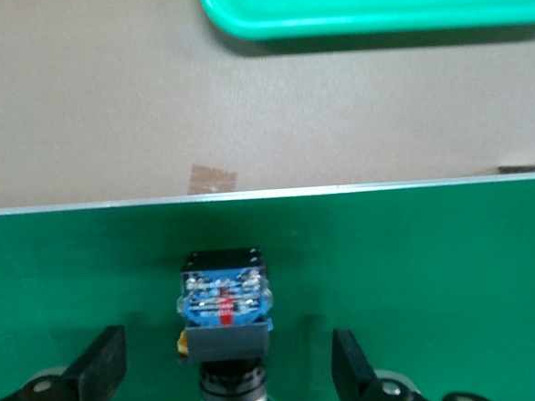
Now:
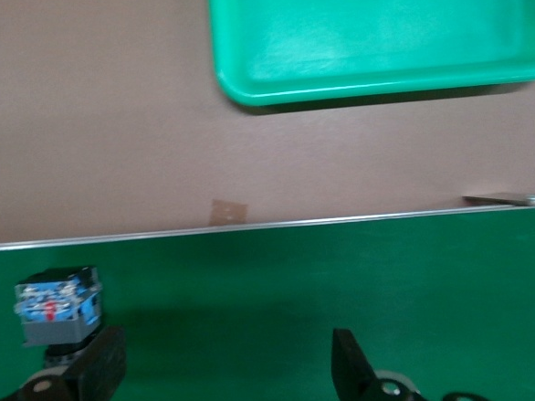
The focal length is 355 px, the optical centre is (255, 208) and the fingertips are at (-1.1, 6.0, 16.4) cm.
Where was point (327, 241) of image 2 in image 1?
[336, 216]
